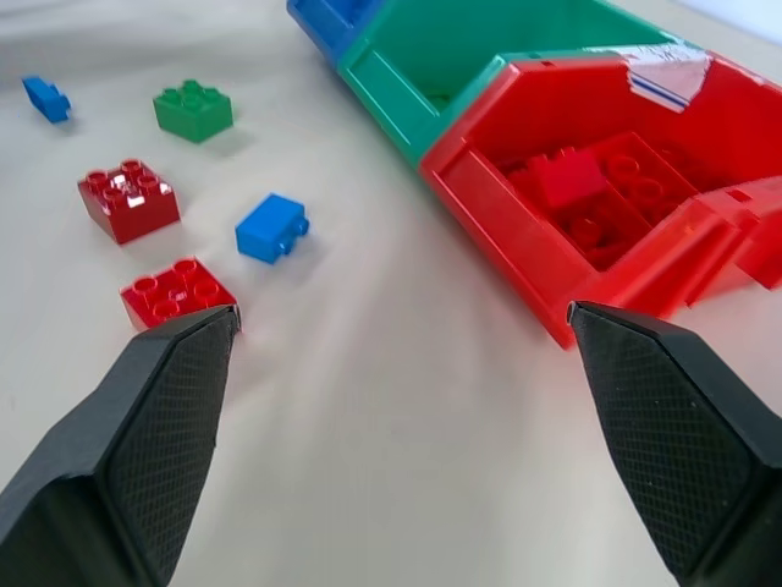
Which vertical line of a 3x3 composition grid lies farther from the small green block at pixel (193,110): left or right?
Right.
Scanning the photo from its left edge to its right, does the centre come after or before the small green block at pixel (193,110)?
After.
